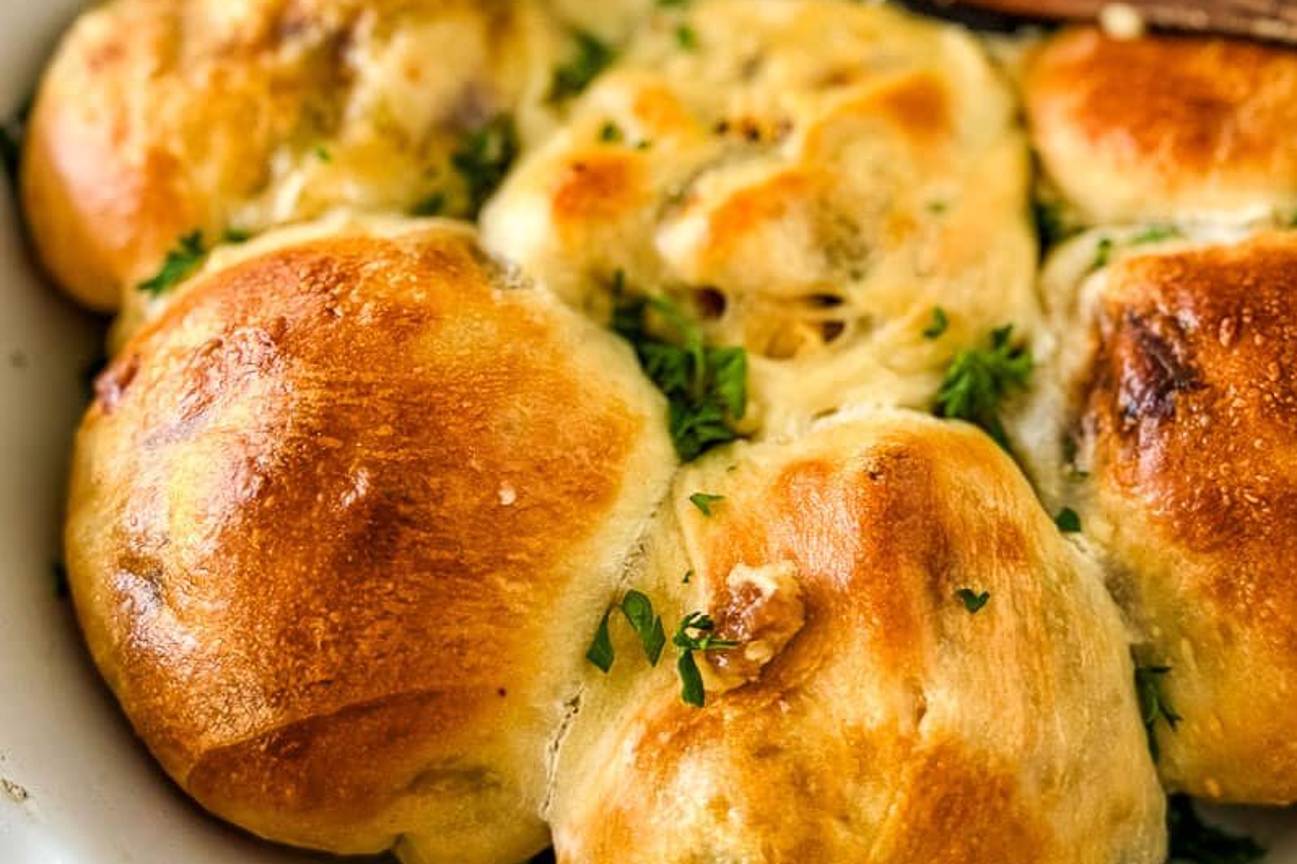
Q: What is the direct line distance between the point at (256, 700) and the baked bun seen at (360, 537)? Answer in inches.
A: 0.8 inches.
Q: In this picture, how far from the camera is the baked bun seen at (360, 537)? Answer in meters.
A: 0.323 meters.
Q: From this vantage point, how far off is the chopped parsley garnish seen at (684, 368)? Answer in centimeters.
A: 34.8 centimeters.
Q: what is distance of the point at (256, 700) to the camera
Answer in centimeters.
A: 32.1 centimeters.
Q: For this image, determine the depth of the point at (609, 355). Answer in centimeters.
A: 34.6 centimeters.
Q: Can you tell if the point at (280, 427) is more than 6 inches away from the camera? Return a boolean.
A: True
